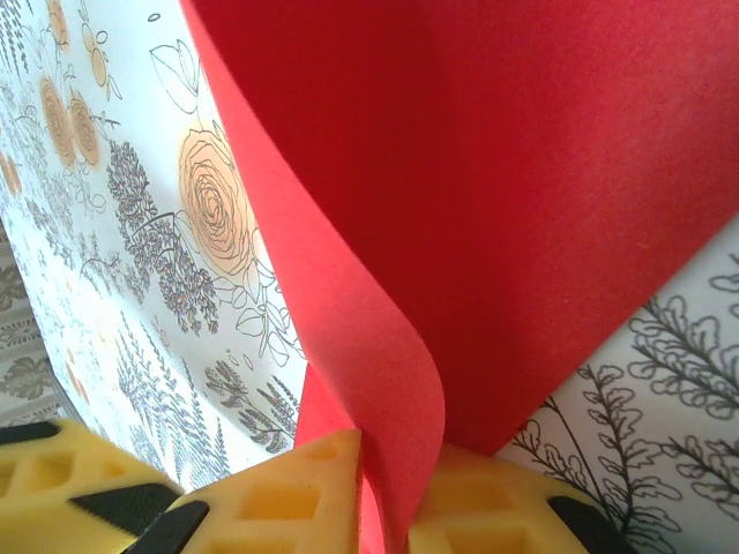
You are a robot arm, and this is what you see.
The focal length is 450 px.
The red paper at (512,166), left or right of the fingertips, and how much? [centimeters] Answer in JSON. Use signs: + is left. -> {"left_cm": -1.7}
